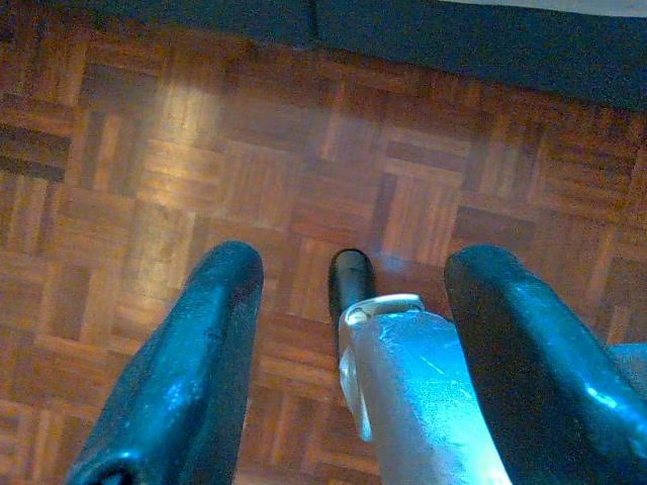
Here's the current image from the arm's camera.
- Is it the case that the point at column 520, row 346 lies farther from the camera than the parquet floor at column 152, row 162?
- No.
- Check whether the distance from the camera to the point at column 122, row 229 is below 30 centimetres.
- No.
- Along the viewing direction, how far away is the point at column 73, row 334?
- About 66.9 centimetres from the camera.
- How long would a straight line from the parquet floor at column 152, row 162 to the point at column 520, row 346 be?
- Looks like 67.7 centimetres.
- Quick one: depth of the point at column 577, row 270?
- Looks like 64.7 centimetres.
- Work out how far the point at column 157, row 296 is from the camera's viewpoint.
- 66.0 centimetres from the camera.
